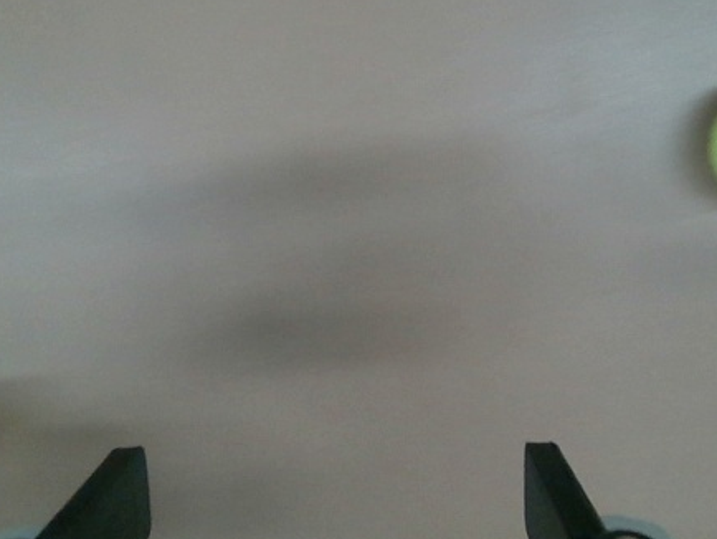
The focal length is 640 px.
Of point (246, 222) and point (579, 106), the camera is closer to point (579, 106).
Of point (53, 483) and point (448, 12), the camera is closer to point (448, 12).
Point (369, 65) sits 34.9 centimetres from the camera.
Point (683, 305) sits 34.4 centimetres from the camera.
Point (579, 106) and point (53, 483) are 41.6 centimetres apart.
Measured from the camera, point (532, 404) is 37.2 centimetres away.
